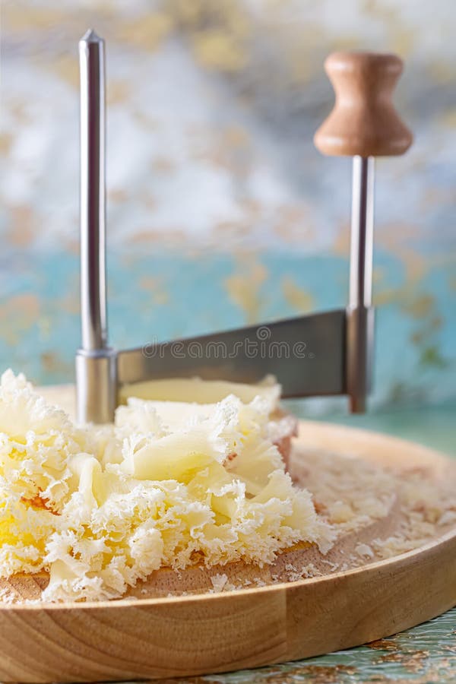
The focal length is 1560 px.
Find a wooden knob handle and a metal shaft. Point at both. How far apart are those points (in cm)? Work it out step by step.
Wooden knob handle: at (363, 107), depth ≈ 60.9 cm
Metal shaft: at (94, 243), depth ≈ 58.7 cm
Gap in the image plane ≈ 11.7 cm
Depth gap = 60.9 - 58.7 = 2.2 cm
Straight-line distance = sqrt(gap in the image plane^2 + depth gap^2) = sqrt(11.7^2 + 2.2^2) = 11.9 cm
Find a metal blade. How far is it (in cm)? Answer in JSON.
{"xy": [254, 355], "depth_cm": 62.4}
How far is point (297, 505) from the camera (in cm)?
52.1
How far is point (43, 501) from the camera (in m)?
0.508
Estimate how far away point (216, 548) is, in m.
0.504
